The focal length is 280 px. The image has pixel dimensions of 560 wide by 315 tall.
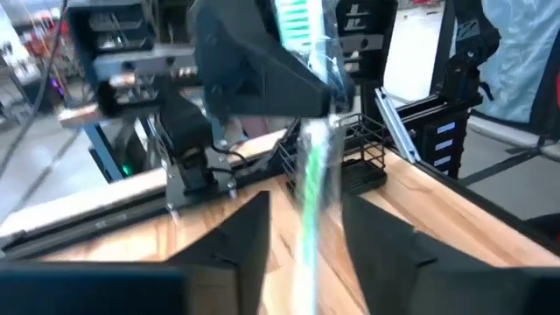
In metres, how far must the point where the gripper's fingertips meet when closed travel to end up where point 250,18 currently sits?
0.09

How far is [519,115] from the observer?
182.8 centimetres

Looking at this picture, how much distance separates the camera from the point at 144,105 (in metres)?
0.17

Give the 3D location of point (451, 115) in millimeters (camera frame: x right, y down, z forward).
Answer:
(374, -99, 617)

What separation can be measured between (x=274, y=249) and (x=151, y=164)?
175.2 cm

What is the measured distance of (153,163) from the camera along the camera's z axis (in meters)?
1.93

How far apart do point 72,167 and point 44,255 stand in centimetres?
299.3

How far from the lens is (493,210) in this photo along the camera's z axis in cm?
37.7

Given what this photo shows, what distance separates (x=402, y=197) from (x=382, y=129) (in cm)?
17.0

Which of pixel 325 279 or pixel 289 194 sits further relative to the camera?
pixel 289 194

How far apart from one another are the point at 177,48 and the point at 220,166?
0.39 metres

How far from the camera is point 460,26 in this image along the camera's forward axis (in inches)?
22.20

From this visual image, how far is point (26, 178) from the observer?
2.86 metres

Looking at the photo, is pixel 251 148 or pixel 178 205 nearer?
pixel 178 205

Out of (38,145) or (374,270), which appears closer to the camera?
(374,270)

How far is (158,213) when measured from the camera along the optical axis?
19.76 inches

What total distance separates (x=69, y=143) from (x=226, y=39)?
4.34 metres

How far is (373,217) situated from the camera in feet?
0.27

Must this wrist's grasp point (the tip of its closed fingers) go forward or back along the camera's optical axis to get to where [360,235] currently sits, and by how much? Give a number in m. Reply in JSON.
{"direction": "back", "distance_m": 0.023}

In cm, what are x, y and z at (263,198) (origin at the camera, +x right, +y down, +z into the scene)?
(-0.6, 1.3, 9.9)

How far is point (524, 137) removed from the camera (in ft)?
6.22

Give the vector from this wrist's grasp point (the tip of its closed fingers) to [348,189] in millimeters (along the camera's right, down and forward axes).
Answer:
(97, 28, 345)

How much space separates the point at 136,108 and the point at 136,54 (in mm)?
31

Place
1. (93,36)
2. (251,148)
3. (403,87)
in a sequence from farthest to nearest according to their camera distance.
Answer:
(403,87)
(251,148)
(93,36)

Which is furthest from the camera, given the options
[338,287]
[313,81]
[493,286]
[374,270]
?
[338,287]

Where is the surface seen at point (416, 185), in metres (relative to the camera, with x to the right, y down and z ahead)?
(0.215, 0.039, 0.451)

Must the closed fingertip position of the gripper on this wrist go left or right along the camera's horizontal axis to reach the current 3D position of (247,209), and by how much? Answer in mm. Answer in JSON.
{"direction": "left", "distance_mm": 21}
